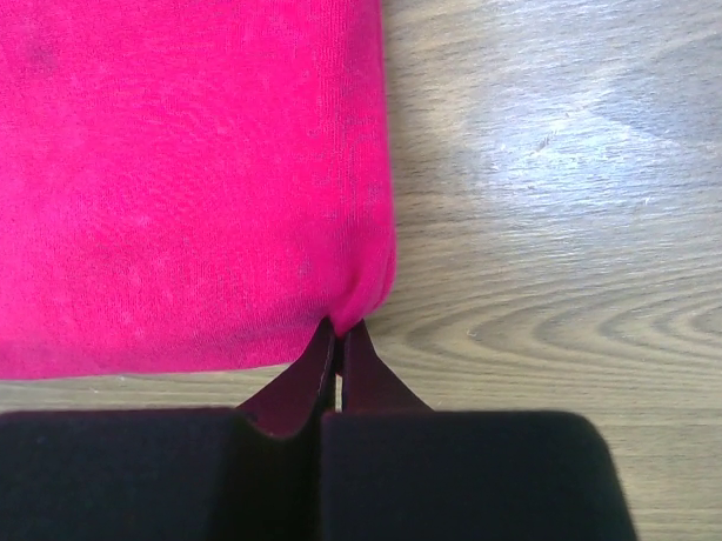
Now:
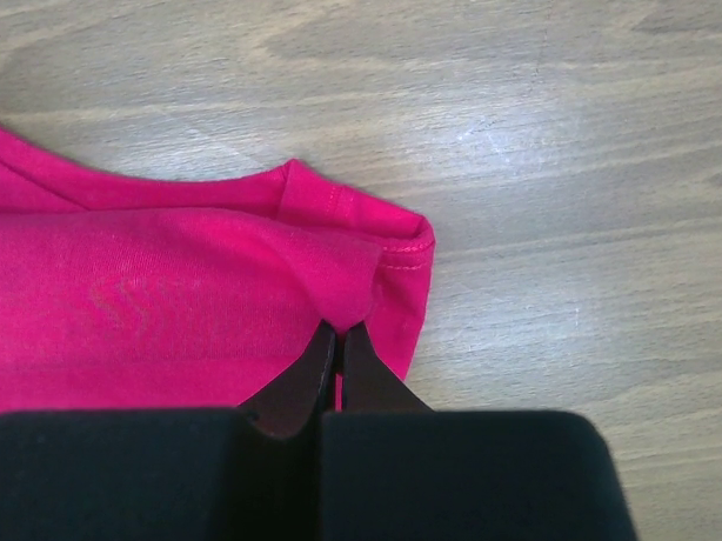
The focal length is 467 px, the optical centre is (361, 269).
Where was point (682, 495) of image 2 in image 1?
out of view
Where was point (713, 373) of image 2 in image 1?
out of view
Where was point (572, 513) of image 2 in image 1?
on the gripper
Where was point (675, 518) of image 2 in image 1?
out of view
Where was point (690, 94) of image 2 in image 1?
out of view
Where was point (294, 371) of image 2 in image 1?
on the gripper
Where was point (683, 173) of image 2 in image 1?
out of view
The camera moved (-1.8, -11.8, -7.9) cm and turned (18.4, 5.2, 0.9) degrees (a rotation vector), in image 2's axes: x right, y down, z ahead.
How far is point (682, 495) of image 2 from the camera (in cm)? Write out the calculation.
Match in image 1: out of view, so can't triangulate
Depth by eye: about 20.1 cm
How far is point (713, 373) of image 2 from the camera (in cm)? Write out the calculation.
Match in image 1: out of view, so can't triangulate
Depth by eye: about 19.0 cm
